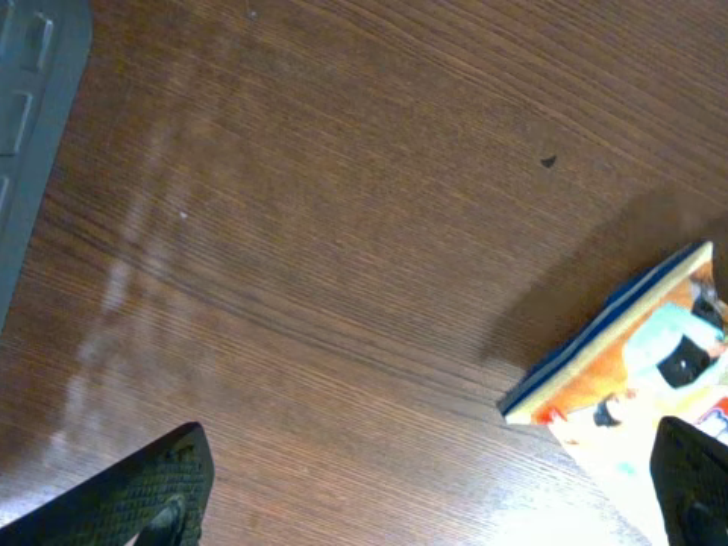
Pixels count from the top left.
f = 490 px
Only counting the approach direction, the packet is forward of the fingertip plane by 0.13 m.
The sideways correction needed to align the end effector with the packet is 0.12 m right.
